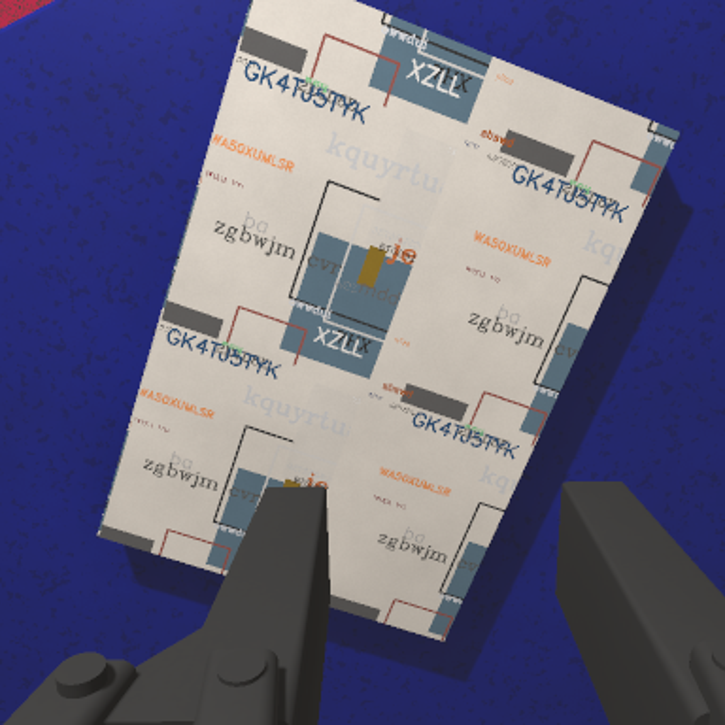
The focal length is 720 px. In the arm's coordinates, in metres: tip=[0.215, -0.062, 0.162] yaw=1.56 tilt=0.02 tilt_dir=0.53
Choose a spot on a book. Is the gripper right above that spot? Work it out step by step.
Book: pixel (376, 301)
Where the gripper would land: (398, 311)
Gap right in the picture: about -0.009 m
Gap up in the picture: about 0.004 m
Picture right, in the arm's axes = (cos(yaw), sin(yaw)) = (cos(1.56), sin(1.56)) = (0.011, 1.000)
Picture up, in the arm's axes = (-sin(yaw), cos(yaw)) = (-1.000, 0.011)
Move = gap right * picture right + gap up * picture up = -0.009 * (0.011, 1.000) + 0.004 * (-1.000, 0.011) = (-0.004, -0.009) m
New position = tip + move = (0.215, -0.062) + (-0.004, -0.009) = (0.211, -0.071) m
Distance to move = sqrt((-0.004)^2 + (-0.009)^2) = 0.010 m
Lined up (within 0.02 m)? 0.010 < 0.02, so yes
